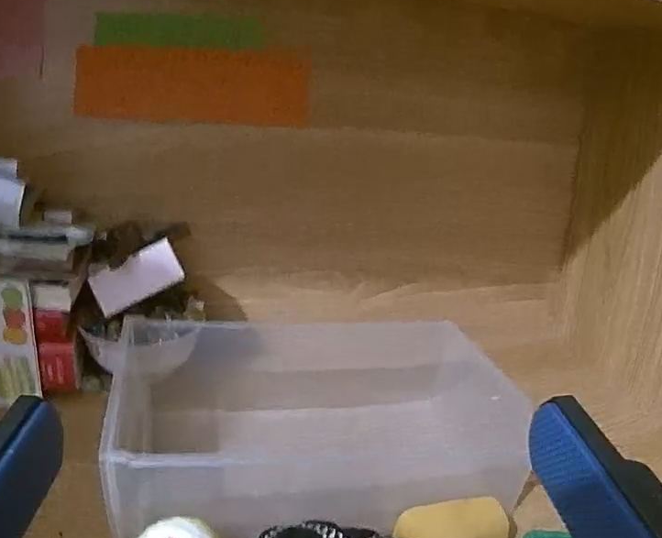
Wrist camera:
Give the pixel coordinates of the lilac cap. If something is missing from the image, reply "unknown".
unknown
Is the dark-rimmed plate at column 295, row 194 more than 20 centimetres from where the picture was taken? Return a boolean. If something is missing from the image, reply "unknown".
unknown
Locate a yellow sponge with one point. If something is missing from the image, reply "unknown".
column 454, row 530
